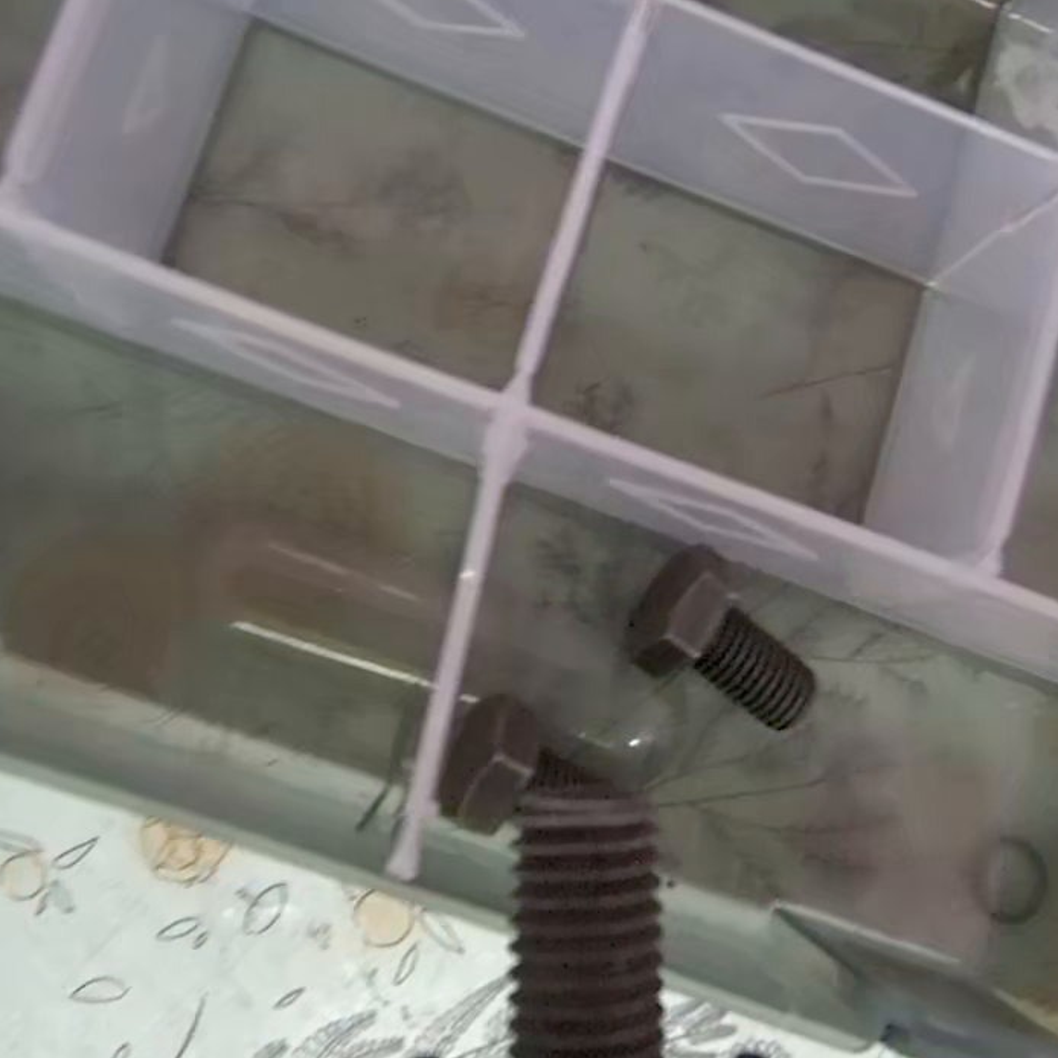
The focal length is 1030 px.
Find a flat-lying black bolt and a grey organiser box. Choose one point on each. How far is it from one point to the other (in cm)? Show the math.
Flat-lying black bolt: at (685, 625), depth ~ 17.9 cm
Grey organiser box: at (238, 156), depth ~ 20.0 cm
Gap across the image ~ 12.0 cm
Depth gap = 20.0 - 17.9 = 2.1 cm
Distance = sqrt(gap across the image**2 + depth gap**2) = sqrt(12.0**2 + 2.1**2) = 12.2 cm
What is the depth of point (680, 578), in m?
0.184
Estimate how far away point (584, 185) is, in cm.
14.9
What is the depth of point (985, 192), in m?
0.175
